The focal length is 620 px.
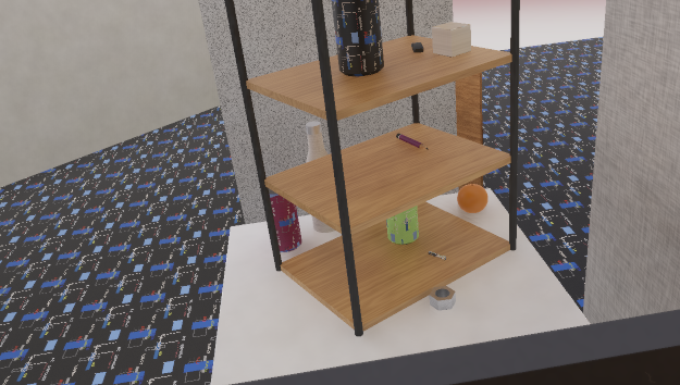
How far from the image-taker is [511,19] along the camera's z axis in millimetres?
973

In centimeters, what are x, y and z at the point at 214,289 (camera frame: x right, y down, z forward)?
(-53.7, 41.9, 268.9)

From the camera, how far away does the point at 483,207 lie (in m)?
1.280

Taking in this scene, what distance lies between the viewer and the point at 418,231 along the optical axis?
3.945 ft

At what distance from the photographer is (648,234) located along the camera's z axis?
1.213 meters

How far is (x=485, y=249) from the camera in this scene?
114.9cm

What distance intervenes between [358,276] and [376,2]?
475 mm

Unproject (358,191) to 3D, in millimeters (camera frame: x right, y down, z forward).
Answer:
(30, -1, 1019)

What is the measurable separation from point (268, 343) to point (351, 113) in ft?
1.324

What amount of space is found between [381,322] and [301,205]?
0.232 metres

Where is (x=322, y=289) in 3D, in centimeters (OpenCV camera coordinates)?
(-3.1, 17.2, 109.5)

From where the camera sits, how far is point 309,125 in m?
1.220

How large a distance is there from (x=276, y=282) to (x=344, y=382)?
92.9cm

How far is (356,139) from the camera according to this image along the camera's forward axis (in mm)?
1661

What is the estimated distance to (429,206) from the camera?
132.7 centimetres

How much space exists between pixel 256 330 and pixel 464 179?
16.77 inches

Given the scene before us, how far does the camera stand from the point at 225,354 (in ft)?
3.250
